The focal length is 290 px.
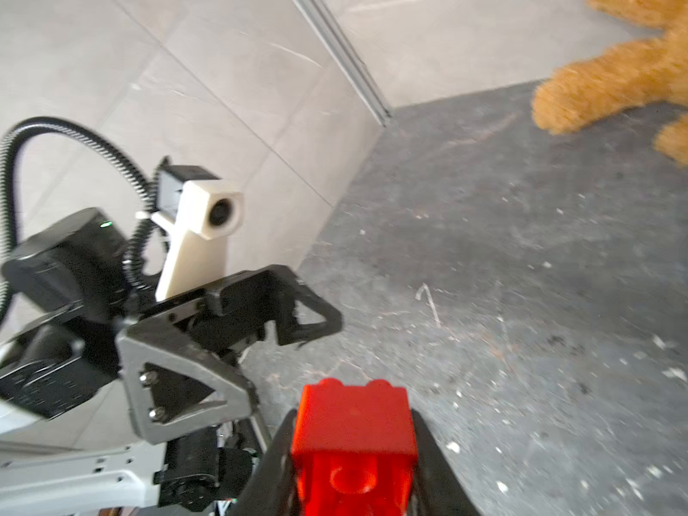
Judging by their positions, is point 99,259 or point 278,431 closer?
point 278,431

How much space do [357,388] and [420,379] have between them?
12.36 inches

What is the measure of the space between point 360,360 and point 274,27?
68.3 centimetres

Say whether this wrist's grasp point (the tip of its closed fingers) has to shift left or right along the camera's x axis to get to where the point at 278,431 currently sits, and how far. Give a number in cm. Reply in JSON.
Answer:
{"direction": "left", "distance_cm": 2.3}

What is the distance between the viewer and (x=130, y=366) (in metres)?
0.16

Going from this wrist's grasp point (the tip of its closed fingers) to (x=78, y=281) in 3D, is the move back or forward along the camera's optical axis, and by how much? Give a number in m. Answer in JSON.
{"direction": "forward", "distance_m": 0.106}

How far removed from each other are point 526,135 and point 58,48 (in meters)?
0.79

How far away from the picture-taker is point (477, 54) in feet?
1.68

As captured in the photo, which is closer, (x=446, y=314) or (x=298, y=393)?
(x=446, y=314)

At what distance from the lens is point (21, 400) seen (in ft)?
0.70

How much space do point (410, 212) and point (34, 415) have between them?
49.9 centimetres

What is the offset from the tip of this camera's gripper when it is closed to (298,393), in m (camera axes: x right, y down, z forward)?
(-0.081, 0.164, 0.403)

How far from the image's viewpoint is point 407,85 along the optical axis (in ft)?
2.21

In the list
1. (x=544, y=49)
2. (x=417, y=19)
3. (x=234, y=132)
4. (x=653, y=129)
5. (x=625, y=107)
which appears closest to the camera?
(x=653, y=129)

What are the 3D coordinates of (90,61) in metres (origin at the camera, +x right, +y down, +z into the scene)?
(-0.449, -0.325, 0.535)

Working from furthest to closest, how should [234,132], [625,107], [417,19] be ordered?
[234,132]
[417,19]
[625,107]

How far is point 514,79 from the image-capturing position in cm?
49.7

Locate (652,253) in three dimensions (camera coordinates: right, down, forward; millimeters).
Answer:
(300, -4, 267)

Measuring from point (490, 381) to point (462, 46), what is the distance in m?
0.53

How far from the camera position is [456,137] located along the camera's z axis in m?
0.54

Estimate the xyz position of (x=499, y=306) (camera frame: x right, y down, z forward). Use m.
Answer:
(0.188, 0.055, 0.342)

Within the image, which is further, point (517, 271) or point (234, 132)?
point (234, 132)

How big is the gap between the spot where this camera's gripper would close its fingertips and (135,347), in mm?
132

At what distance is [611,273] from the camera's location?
0.925ft

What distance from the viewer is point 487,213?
41.3 centimetres

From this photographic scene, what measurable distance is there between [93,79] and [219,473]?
658 millimetres

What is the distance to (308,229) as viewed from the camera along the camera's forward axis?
0.79 meters
